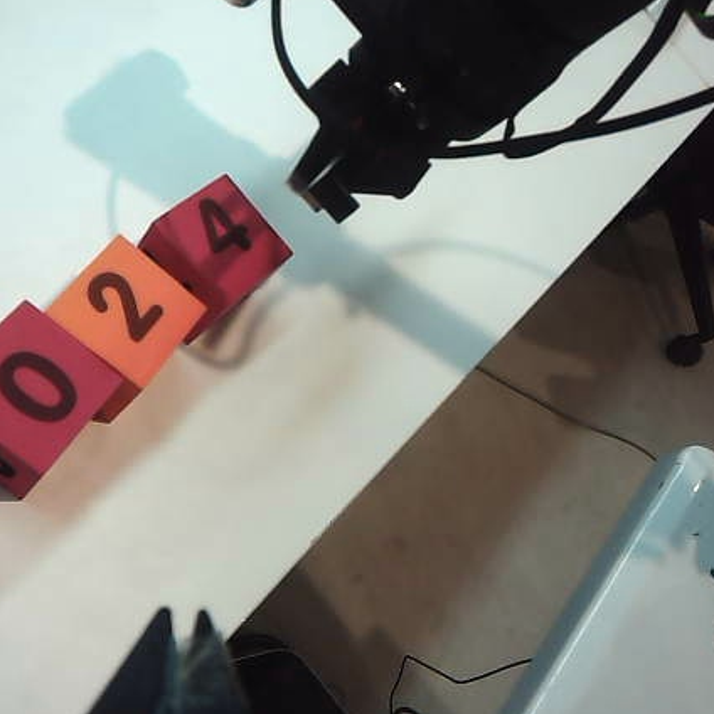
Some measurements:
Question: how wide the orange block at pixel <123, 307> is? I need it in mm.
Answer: About 48 mm.

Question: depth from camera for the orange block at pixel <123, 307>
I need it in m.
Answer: Its depth is about 0.314 m.

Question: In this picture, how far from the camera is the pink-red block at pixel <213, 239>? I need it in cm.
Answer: It's about 33.7 cm away.

